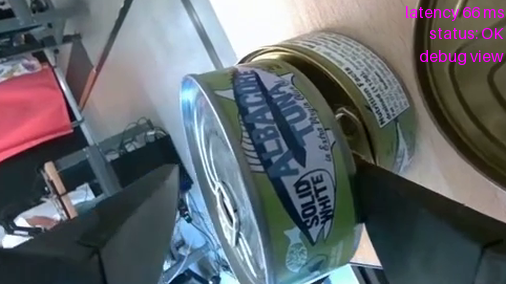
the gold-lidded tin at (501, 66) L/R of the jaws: right
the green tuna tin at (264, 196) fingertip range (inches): 0.8
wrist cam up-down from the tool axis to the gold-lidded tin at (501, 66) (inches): up 1.6
